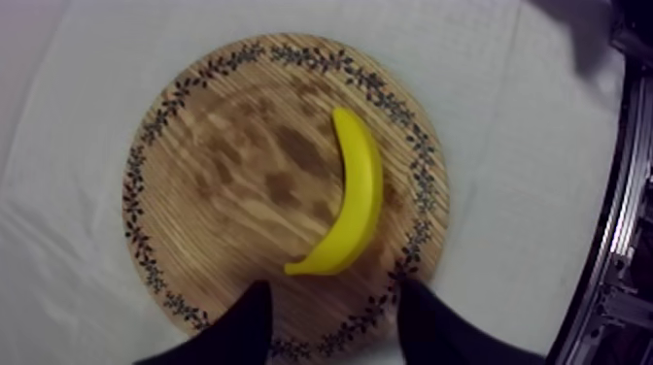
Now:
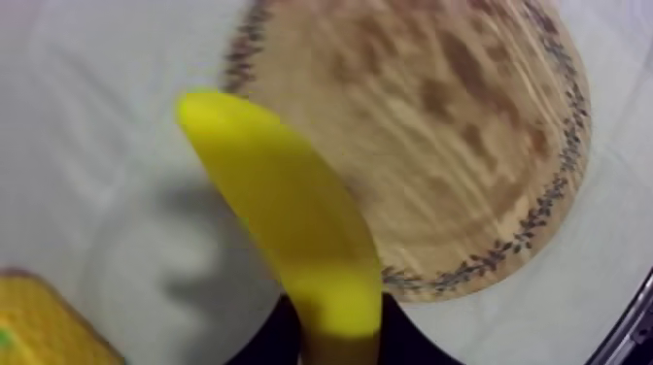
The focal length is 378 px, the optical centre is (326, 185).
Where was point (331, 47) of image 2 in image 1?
[191, 171]
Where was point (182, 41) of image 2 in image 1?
[96, 190]
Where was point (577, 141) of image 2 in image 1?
[431, 179]
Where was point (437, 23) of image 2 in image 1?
[271, 122]
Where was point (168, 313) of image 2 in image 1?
out of view
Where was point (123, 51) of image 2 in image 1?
[63, 204]
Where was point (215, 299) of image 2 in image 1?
out of view
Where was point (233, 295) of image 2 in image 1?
out of view
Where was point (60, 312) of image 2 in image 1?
out of view
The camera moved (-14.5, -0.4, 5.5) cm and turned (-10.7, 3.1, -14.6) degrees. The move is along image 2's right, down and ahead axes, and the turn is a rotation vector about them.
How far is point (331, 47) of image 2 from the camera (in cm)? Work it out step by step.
Same point in image 1: (191, 171)
Lens distortion: too large to triangulate
Depth by eye ~ 29.4 cm
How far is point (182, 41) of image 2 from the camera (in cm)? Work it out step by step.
Same point in image 1: (96, 190)
Lens distortion: too large to triangulate
Depth by eye ~ 30.5 cm
